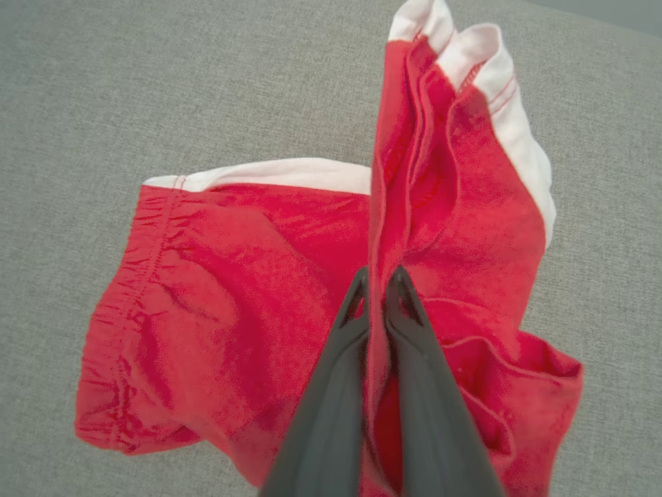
point (x=136, y=23) depth - 9in
camera range to point (x=221, y=459) - 7in
point (x=112, y=64) z distance from camera - 9in
